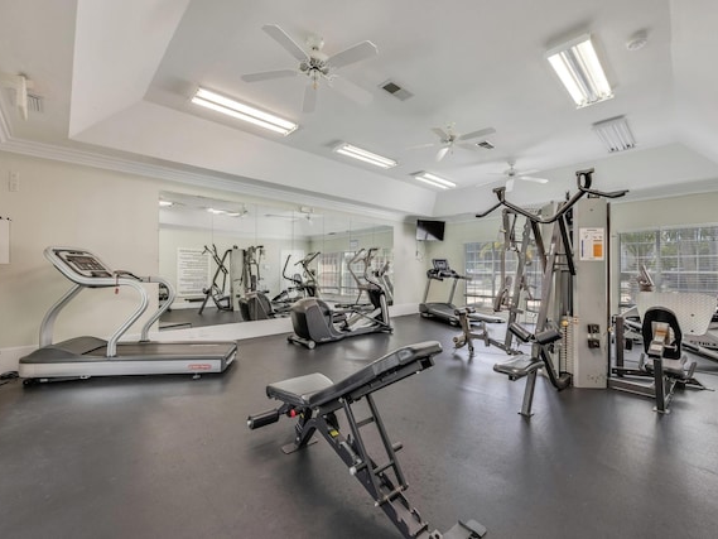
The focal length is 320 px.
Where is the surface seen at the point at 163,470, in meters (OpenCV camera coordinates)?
(-1.21, 1.24, 2.03)

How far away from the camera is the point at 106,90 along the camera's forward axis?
333cm

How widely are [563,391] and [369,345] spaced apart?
2953 mm

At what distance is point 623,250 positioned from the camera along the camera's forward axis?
21.1ft

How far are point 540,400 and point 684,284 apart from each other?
16.6 feet

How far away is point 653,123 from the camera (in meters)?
4.50

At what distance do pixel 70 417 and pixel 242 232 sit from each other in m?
4.06

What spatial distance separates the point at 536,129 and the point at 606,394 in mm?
3687

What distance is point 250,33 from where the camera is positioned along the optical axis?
2.94 metres

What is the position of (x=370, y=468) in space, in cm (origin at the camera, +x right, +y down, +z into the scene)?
(5, 94, 153)

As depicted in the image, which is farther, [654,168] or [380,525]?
[654,168]

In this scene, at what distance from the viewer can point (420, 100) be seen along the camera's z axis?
13.2 ft

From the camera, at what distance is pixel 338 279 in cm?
810

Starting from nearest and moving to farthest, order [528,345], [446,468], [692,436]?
1. [446,468]
2. [692,436]
3. [528,345]

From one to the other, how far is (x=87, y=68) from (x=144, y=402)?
9.71 feet

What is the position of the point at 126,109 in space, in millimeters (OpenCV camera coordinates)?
(-2793, -1928, 3961)

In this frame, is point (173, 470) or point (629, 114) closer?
point (173, 470)

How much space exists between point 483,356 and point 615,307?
13.5 feet

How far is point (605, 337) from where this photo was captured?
3.44m

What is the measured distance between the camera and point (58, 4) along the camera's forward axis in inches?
74.9

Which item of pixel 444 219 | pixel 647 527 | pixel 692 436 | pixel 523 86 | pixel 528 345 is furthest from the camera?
pixel 444 219

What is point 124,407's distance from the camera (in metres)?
2.97

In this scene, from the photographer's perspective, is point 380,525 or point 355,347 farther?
point 355,347
